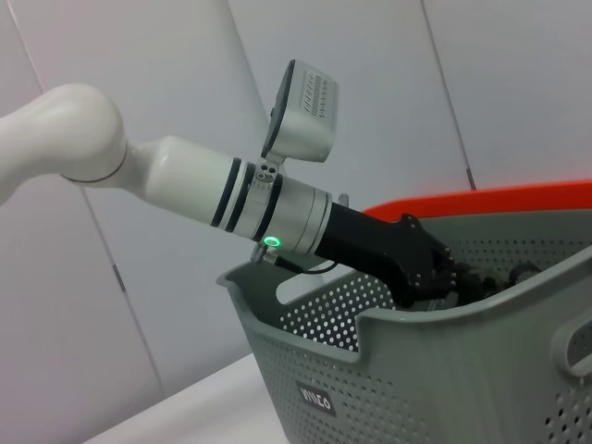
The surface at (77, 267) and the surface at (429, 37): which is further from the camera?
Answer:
the surface at (77, 267)
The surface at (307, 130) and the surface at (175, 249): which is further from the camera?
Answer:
the surface at (175, 249)
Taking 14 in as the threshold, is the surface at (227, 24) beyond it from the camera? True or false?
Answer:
true
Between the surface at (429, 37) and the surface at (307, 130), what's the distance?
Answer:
8.8 in
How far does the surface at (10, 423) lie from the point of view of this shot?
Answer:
30.6 in
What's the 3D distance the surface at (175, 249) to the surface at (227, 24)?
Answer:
14.3 in
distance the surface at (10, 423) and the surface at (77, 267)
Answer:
9.0 in
